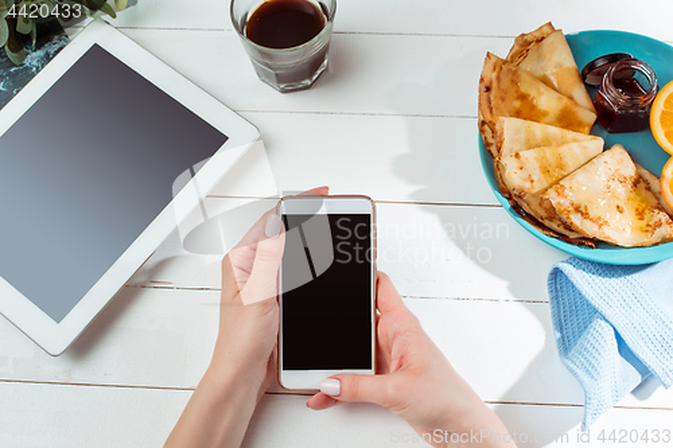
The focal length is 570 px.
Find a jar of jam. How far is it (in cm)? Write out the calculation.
Position in the image: (626, 96)
Edges: (611, 132), (638, 59)
Apparent size = sqrt((638 - 611)**2 + (132 - 59)**2) = 78 px
Physical size ~ 5.7 cm
Depth = focal length * physical size / apparent size = 570 * 5.7 / 78 = 41.7 cm
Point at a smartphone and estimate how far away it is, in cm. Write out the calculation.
Position in the image: (326, 289)
Edges: (318, 388), (331, 197)
Apparent size = sqrt((331 - 318)**2 + (388 - 197)**2) = 191 px
Physical size ~ 13.7 cm
Depth = focal length * physical size / apparent size = 570 * 13.7 / 191 = 40.9 cm
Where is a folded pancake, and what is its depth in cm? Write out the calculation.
Position in the image: (524, 101)
Edges: (479, 89), (594, 120)
Apparent size = sqrt((594 - 479)**2 + (120 - 89)**2) = 119 px
Physical size ~ 8.7 cm
Depth = focal length * physical size / apparent size = 570 * 8.7 / 119 = 41.7 cm
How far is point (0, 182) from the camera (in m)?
0.432
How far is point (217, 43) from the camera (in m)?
0.483
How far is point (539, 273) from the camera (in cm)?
42.7
